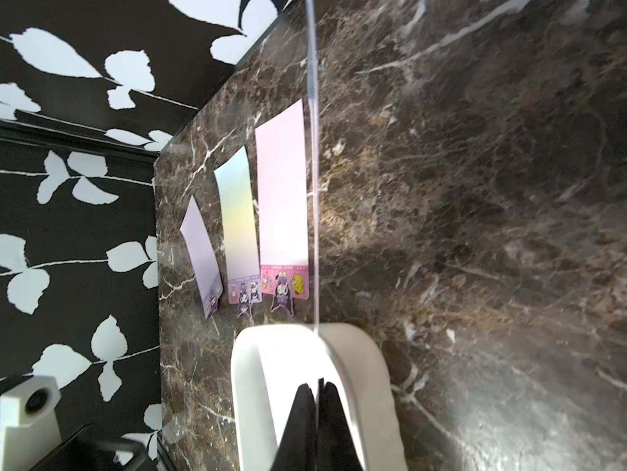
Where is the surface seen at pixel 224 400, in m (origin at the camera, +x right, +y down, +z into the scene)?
(-0.148, 0.256, 0.430)

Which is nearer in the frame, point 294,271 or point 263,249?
point 294,271

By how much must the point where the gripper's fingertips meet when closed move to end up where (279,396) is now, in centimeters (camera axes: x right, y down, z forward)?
(-3.5, 9.7, 16.7)

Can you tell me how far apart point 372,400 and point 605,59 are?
220 mm

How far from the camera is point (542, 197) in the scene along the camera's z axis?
5.89 inches

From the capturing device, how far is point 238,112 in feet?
1.298

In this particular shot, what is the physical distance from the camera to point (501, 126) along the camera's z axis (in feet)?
0.537

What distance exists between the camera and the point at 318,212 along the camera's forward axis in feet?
0.904

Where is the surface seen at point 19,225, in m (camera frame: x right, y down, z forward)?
(-0.655, -0.021, 0.586)

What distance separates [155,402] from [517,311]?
0.898m

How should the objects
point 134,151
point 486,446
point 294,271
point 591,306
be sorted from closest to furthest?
point 591,306
point 486,446
point 294,271
point 134,151

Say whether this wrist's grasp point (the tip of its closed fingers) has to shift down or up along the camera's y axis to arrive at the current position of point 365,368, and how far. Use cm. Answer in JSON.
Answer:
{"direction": "down", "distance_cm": 3.6}

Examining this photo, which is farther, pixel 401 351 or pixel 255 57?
pixel 255 57

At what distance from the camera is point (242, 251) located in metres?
0.387

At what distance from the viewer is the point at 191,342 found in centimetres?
53.6

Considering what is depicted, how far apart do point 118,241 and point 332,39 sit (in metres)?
0.725

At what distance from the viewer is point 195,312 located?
0.518m

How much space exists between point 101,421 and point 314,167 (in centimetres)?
82.2

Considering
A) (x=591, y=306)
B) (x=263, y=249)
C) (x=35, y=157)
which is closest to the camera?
(x=591, y=306)

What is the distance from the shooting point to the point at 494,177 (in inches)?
6.53

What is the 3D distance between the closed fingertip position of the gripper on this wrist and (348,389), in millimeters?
81

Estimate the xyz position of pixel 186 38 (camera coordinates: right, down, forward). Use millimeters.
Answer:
(-185, -267, 390)

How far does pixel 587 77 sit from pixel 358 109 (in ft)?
0.481

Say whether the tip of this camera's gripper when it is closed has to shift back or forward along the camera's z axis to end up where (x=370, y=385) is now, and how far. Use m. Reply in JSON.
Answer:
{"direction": "forward", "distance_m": 0.089}

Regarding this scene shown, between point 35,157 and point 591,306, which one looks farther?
point 35,157

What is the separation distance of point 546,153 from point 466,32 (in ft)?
0.305

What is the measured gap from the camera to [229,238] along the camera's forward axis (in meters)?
0.416
